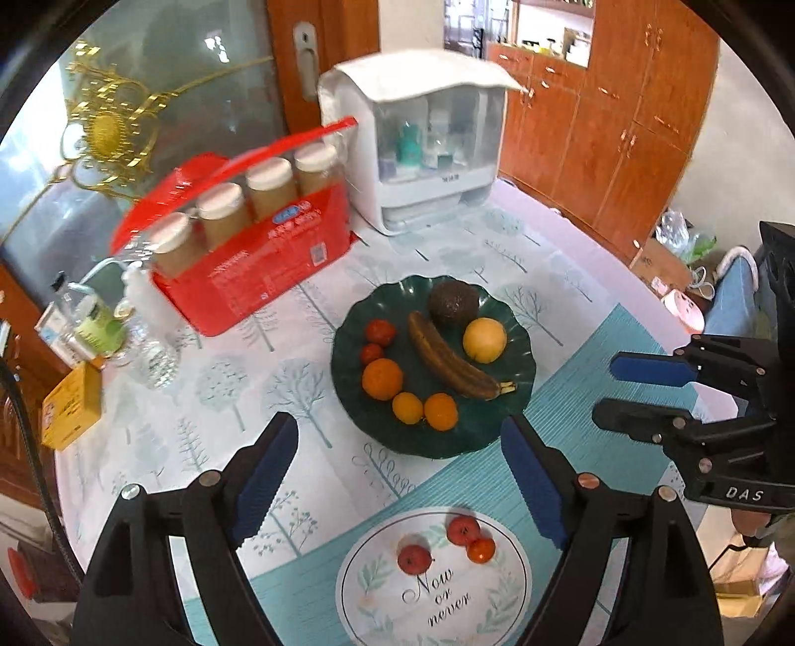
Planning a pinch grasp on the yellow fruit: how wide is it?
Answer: 5.1 cm
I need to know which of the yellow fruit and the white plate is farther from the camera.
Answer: the yellow fruit
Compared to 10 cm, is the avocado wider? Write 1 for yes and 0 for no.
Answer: 0
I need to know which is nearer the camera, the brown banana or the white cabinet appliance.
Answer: the brown banana
